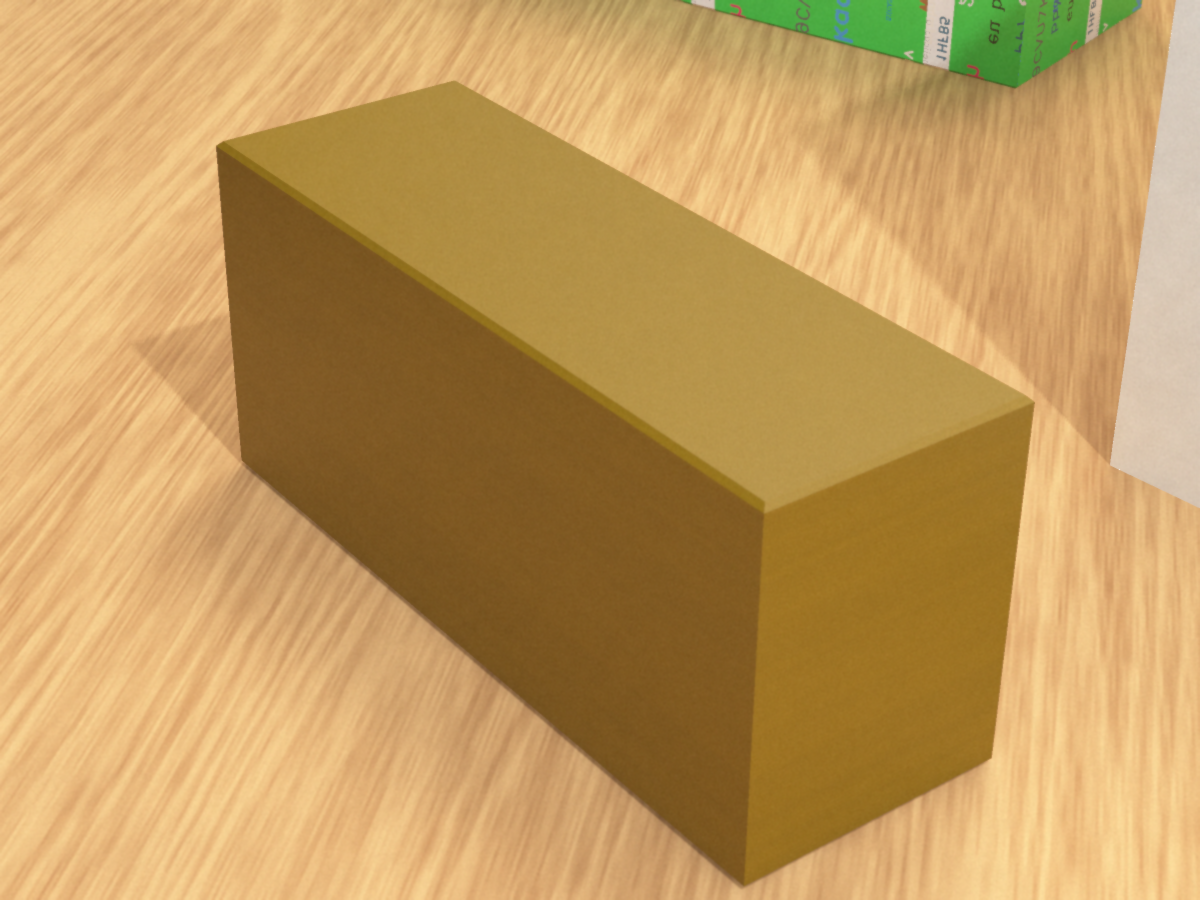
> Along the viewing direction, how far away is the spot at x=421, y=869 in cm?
roughly 31.6 centimetres
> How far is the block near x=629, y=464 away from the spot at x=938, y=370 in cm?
roughly 4.4 centimetres
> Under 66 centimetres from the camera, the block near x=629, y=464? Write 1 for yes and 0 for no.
1
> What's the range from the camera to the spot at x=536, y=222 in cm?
roughly 34.9 centimetres
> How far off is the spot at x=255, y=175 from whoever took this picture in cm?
roughly 36.6 centimetres
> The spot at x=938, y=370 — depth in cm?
roughly 31.1 centimetres
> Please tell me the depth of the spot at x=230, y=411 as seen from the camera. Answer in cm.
roughly 42.2 centimetres
